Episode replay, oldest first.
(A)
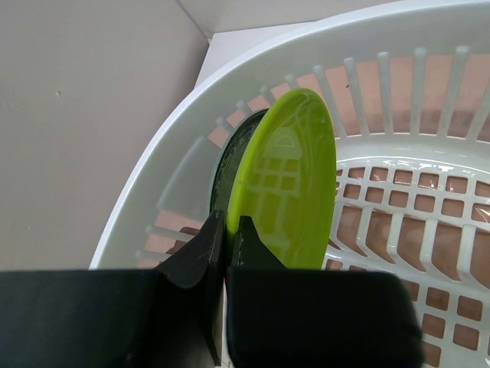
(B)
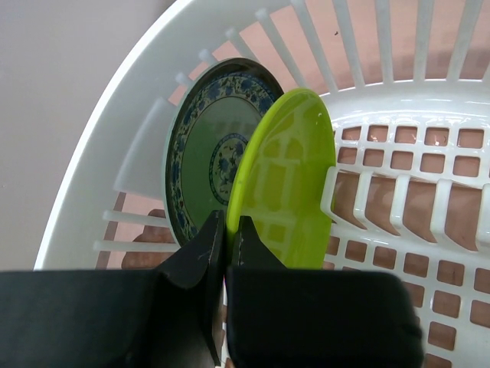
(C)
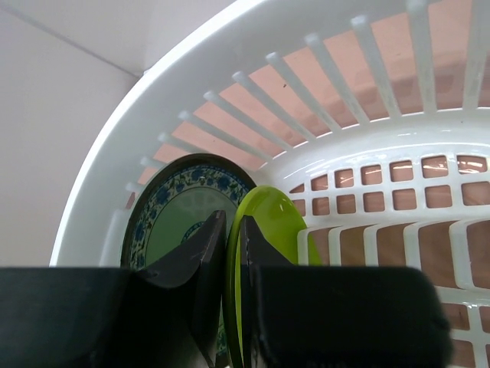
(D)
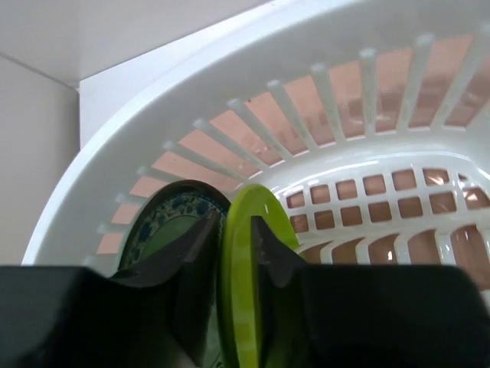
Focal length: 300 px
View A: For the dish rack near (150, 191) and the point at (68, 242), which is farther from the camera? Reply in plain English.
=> The point at (68, 242) is further.
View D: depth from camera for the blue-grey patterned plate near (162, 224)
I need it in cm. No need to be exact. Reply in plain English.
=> It's roughly 19 cm from the lens.
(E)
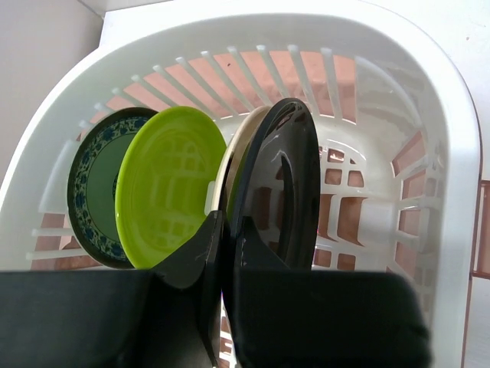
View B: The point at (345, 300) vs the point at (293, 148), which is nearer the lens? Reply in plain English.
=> The nearer one is the point at (345, 300).
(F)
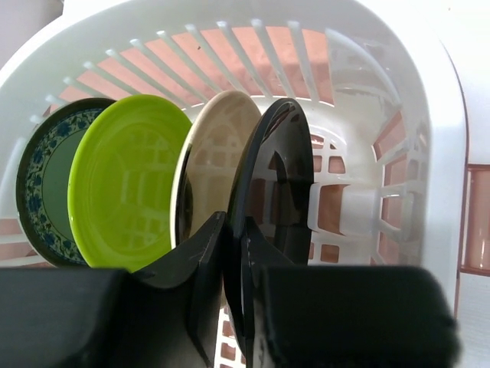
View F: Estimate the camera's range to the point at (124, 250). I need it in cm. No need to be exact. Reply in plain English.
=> Approximately 22 cm.
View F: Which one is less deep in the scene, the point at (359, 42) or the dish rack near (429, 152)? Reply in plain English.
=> The dish rack near (429, 152).
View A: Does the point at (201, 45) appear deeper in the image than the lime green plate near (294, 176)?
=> yes
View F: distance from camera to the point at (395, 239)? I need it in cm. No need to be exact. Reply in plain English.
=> Roughly 15 cm from the viewpoint.
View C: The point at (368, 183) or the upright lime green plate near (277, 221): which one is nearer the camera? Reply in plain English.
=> The upright lime green plate near (277, 221), it seems.
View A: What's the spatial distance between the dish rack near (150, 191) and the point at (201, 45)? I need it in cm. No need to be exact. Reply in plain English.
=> approx 36 cm
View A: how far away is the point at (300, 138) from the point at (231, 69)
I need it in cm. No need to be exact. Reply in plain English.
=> roughly 8 cm
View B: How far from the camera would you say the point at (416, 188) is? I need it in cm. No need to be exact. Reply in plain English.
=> About 23 cm from the camera.
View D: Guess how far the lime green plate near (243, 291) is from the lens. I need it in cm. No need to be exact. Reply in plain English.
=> About 15 cm from the camera.
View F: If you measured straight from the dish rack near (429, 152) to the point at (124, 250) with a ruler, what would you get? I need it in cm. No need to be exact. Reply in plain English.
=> They're about 20 cm apart.
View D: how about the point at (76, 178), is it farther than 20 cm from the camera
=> no
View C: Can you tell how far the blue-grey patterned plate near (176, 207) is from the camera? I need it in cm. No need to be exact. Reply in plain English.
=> 21 cm or so.
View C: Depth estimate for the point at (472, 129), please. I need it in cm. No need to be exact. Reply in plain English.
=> Its depth is about 20 cm.
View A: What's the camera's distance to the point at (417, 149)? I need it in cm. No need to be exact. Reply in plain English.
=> Roughly 28 cm from the viewpoint.
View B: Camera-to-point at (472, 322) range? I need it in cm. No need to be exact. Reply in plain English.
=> Around 20 cm.
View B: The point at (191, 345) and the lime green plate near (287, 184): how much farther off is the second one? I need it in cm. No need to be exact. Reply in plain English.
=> It's 13 cm deeper.
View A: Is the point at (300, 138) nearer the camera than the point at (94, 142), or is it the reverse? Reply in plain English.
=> The point at (300, 138) is nearer the lens.
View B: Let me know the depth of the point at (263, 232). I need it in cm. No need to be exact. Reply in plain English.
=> 18 cm or so.
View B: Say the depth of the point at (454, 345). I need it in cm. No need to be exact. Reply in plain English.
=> It's roughly 20 cm from the lens.
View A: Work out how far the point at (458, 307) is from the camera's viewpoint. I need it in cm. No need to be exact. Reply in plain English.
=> 24 cm.
